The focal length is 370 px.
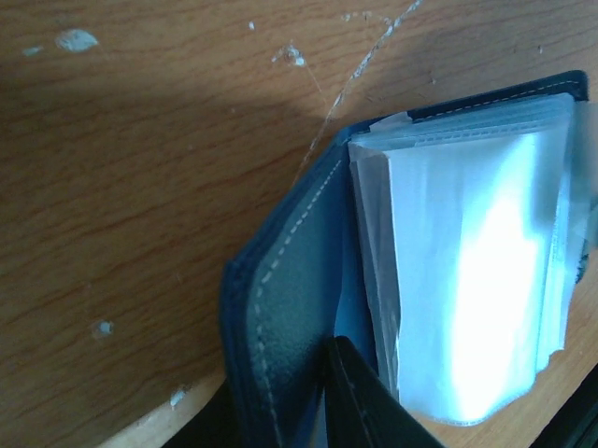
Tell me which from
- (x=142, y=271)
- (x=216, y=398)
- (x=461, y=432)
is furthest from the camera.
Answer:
(x=461, y=432)

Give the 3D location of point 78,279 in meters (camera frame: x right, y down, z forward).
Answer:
(-0.047, 0.012, 0.077)

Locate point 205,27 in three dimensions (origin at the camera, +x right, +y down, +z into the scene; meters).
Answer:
(-0.020, -0.045, 0.082)

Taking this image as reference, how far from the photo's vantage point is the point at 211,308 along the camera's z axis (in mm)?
95

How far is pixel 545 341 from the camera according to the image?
0.386ft

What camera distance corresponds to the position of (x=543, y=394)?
0.22 meters

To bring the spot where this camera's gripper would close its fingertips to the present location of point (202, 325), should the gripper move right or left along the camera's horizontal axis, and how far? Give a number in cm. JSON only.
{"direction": "left", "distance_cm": 2.6}

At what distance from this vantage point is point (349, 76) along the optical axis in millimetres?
104

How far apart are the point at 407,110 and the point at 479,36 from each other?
0.05 metres

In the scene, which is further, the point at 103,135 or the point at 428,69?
the point at 428,69

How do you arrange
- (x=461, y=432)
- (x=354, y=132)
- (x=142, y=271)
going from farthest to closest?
1. (x=461, y=432)
2. (x=354, y=132)
3. (x=142, y=271)

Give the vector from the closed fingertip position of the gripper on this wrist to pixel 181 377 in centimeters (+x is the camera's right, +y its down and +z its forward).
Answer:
(-3.1, 0.5, -0.1)

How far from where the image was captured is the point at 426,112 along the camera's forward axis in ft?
0.36

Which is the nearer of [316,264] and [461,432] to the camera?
[316,264]

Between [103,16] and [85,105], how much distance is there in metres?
0.02

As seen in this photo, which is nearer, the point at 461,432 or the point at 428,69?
the point at 428,69

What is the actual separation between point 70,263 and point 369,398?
0.07m

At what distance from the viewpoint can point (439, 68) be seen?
12.2 centimetres

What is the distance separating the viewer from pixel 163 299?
0.288ft

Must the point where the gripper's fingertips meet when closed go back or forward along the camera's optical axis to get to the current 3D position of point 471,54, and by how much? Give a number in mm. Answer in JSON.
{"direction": "forward", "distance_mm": 35}

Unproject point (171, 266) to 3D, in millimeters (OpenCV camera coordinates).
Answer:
(-30, 10, 87)

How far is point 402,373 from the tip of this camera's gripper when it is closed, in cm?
3.3

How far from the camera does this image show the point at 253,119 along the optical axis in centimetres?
9.2

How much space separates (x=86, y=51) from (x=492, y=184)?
3.70 inches

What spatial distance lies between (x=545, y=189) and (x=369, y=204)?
4.5 cm

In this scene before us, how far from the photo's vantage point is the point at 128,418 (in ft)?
0.29

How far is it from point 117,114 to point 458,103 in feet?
0.31
